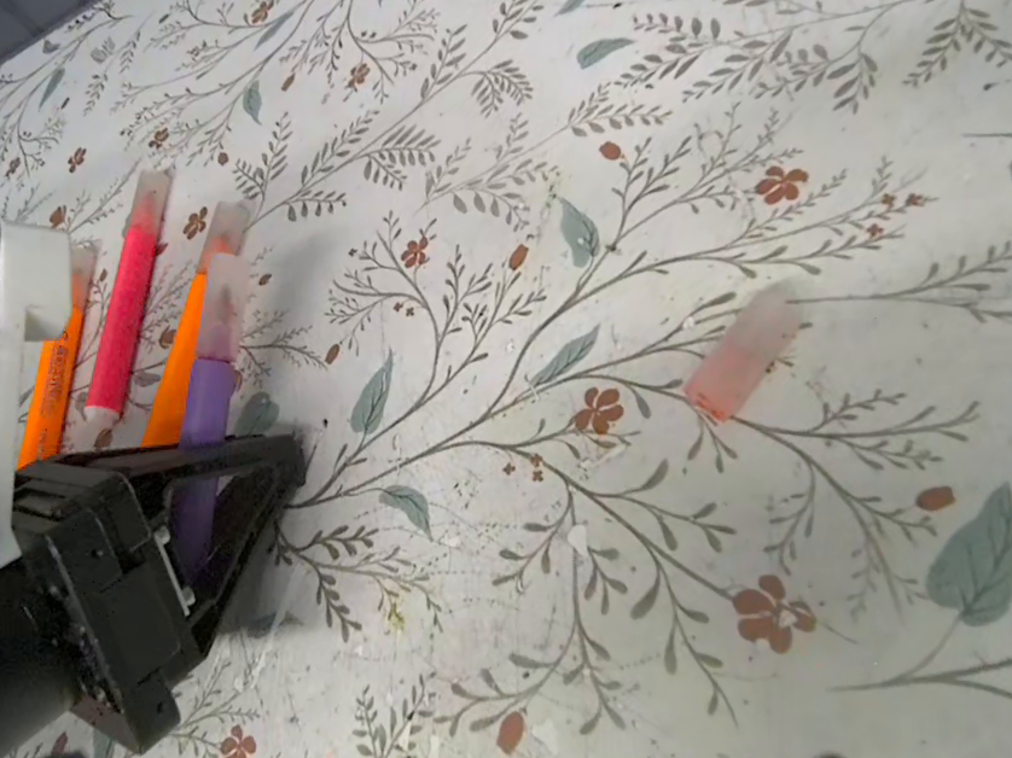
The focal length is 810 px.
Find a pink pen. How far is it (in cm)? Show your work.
Pixel: (126, 309)
Opposite edges: (100, 427), (155, 172)
Size in the image = √((155 - 100)² + (427 - 172)²) = 261 px
True size ≈ 13.3 cm
Depth = focal length × true size / size in the image = 810 × 13.3 / 261 = 41.3 cm
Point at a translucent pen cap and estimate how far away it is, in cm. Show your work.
Pixel: (231, 274)
Opposite edges: (216, 360), (231, 253)
Size in the image = √((231 - 216)² + (360 - 253)²) = 108 px
True size ≈ 4.6 cm
Depth = focal length × true size / size in the image = 810 × 4.6 / 108 = 34.5 cm
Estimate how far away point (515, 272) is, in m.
0.301
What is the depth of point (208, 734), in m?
0.285
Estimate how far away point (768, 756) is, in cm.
20.1
